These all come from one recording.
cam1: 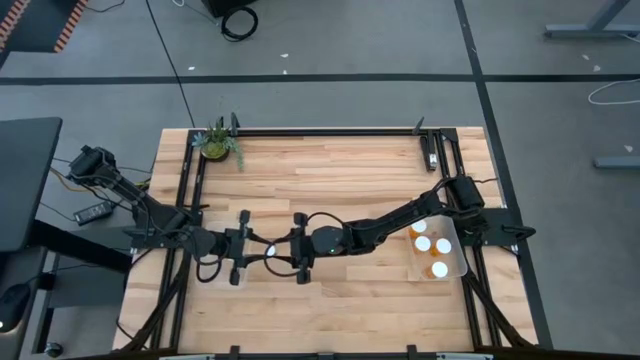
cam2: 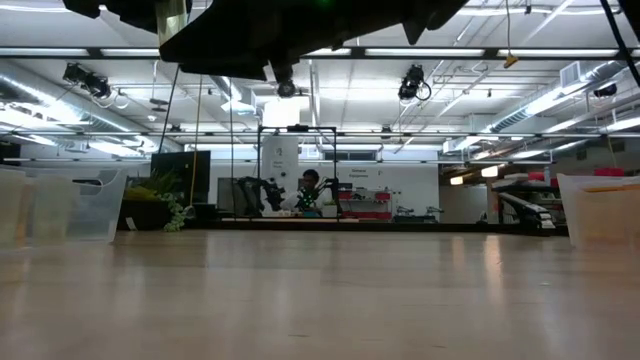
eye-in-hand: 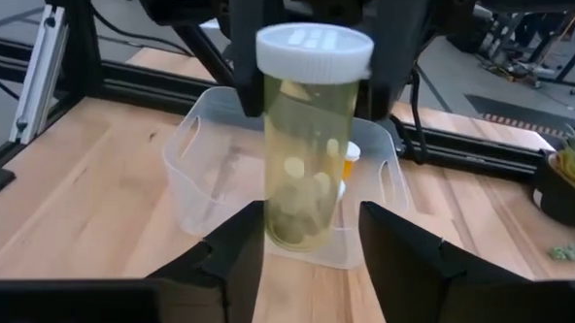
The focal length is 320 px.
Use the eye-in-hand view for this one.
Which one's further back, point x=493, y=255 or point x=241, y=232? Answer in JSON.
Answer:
{"answer": "point x=493, y=255"}
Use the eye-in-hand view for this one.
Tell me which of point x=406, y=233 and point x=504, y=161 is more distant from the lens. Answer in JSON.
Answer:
{"answer": "point x=504, y=161"}
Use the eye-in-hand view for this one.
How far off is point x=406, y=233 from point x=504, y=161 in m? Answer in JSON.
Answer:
{"answer_m": 0.479}
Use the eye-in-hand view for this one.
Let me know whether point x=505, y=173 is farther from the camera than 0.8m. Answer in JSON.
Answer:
{"answer": false}
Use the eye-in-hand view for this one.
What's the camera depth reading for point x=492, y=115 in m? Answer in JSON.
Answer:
{"answer_m": 2.781}
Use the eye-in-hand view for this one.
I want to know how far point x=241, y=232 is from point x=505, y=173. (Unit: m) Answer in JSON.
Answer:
{"answer_m": 0.496}
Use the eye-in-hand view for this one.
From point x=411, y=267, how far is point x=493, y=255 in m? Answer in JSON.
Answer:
{"answer_m": 0.336}
